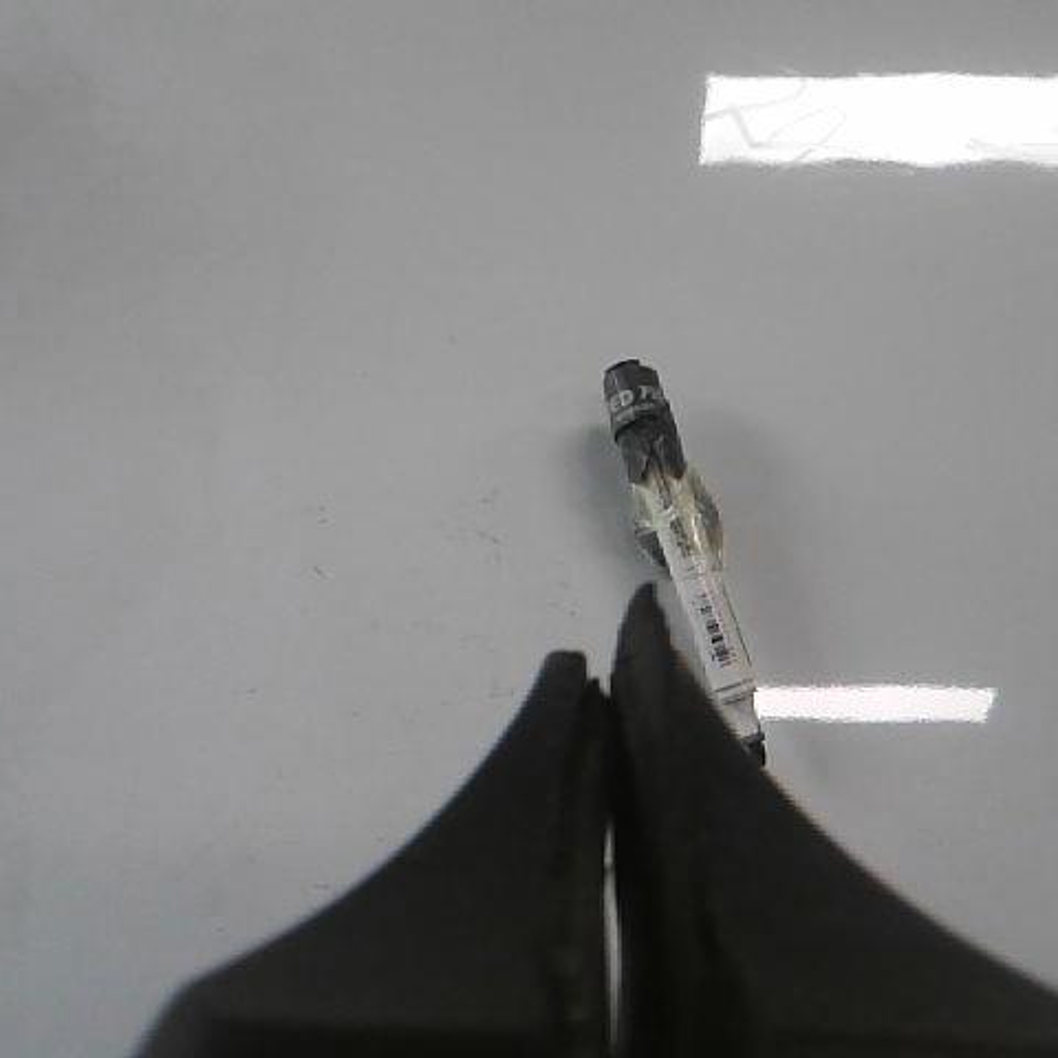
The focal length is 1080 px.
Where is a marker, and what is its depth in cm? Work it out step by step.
Position in the image: (677, 527)
Endpoints: (608, 370), (753, 696)
Size in pixels = sqrt((753 - 608)^2 + (696 - 370)^2) = 357 px
Real size ≈ 11.5 cm
Distance = focal length * real size / size in pixels = 1080 * 11.5 / 357 = 34.8 cm
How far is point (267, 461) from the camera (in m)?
0.372
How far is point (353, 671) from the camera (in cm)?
35.6
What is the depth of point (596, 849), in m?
0.087
